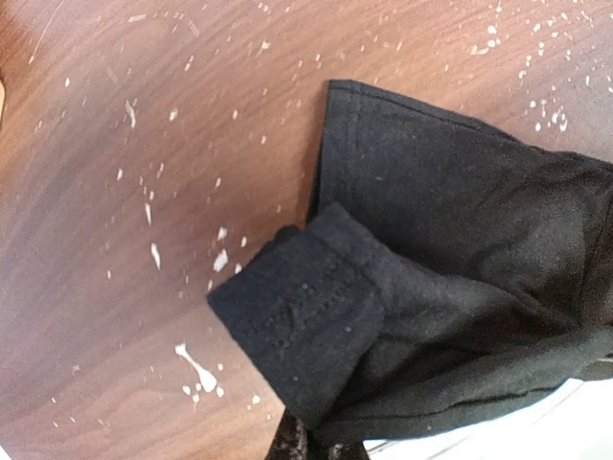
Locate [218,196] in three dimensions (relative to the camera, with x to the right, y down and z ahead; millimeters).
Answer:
(-48, -21, 153)

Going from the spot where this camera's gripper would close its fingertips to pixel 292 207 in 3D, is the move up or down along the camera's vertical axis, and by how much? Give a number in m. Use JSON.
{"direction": "up", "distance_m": 0.067}

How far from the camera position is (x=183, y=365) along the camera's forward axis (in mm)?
166

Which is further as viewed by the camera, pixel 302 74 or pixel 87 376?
pixel 87 376

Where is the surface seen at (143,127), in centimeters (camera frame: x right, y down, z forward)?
(-9.3, -6.0, 15.0)

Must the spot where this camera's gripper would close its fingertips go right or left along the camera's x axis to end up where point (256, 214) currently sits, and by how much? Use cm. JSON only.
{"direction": "left", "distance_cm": 3.0}

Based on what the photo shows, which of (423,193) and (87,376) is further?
(87,376)

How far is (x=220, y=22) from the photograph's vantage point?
141mm

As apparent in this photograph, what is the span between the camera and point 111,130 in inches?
5.90

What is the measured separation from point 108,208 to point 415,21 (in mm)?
196

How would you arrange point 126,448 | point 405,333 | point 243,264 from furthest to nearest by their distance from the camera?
point 126,448 > point 243,264 > point 405,333

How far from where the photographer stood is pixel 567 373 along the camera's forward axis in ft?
0.455

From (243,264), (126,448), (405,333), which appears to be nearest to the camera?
(405,333)

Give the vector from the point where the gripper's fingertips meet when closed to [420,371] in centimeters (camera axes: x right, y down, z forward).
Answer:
(4.7, 0.8, 4.1)

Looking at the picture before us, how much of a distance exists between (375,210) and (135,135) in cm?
13.3

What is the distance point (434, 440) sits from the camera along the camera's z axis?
170 millimetres

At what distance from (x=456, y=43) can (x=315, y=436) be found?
0.184 metres

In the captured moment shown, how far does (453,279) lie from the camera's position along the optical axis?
0.139 metres

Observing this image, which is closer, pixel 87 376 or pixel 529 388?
pixel 529 388

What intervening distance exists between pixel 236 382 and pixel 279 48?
18.1cm

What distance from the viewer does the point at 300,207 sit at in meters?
0.153

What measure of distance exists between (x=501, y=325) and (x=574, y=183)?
91mm

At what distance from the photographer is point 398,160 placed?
0.145 meters

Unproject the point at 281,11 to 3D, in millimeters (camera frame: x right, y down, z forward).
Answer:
(-18, -119, 140)

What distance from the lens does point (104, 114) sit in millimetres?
149

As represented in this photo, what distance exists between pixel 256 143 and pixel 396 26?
3.78 inches

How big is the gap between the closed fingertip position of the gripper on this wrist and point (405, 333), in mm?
59
